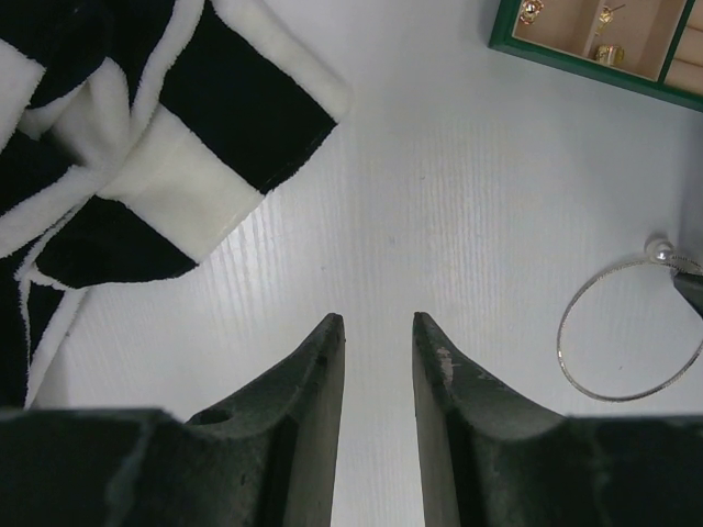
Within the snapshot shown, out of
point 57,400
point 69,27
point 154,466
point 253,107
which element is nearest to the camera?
point 154,466

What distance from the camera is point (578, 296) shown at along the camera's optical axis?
0.294m

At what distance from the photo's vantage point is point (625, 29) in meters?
0.240

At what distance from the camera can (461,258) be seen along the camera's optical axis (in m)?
0.282

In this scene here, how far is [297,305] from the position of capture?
0.937 ft

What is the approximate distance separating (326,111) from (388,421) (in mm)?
200

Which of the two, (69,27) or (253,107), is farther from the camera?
(253,107)

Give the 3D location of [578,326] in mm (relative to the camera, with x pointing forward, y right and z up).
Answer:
(301, 149, -41)

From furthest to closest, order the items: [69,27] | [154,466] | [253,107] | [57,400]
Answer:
[57,400] → [253,107] → [69,27] → [154,466]

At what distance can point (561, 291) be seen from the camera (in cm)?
29.3

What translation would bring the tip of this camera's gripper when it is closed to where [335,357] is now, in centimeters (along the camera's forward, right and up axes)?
(-3.6, -1.2, -0.3)

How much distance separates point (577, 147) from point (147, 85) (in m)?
0.228

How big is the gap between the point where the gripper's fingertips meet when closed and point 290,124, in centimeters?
13.2

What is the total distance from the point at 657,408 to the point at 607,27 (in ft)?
0.854

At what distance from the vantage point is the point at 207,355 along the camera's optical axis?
29.3cm

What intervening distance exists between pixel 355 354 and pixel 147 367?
0.125 metres

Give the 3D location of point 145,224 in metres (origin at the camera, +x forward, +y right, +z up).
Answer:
(0.248, -0.104, 0.020)

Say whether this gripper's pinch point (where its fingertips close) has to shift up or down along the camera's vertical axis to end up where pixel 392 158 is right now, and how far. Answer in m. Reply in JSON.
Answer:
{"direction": "up", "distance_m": 0.077}

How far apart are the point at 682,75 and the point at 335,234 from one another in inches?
8.00

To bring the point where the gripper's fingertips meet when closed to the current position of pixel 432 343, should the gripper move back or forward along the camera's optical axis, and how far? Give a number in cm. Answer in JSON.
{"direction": "back", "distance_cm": 3.7}

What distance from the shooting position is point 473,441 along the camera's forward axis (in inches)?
2.00

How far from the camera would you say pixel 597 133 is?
263mm

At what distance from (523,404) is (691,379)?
328 millimetres

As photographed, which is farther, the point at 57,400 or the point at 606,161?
the point at 57,400

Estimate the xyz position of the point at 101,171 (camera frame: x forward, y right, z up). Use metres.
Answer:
(0.209, -0.106, 0.039)

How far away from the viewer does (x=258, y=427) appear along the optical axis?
68 mm

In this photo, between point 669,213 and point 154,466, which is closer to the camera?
point 154,466
